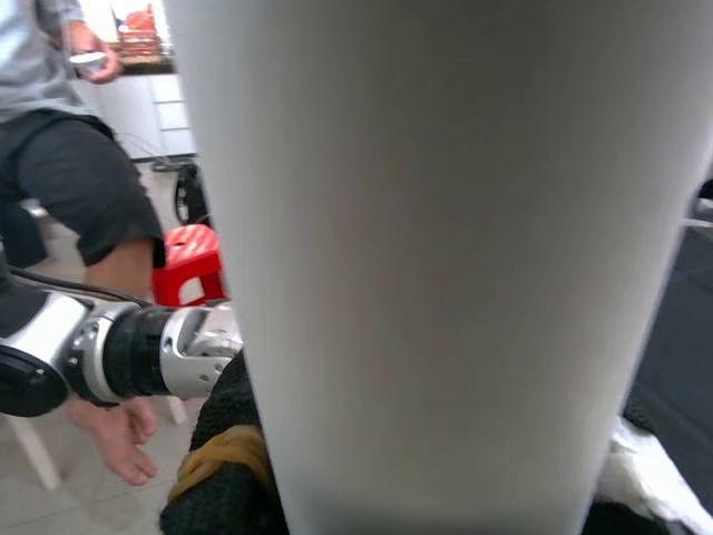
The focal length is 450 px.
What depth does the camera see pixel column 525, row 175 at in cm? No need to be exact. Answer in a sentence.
The distance between the lens and pixel column 525, row 175 is 4 cm.
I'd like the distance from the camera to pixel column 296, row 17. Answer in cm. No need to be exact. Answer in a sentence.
The distance from the camera to pixel column 296, row 17 is 4 cm.
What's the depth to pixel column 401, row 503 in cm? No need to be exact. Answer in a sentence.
The distance between the lens and pixel column 401, row 503 is 6 cm.
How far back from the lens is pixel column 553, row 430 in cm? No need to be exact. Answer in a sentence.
In camera coordinates, pixel column 553, row 430 has a depth of 6 cm.
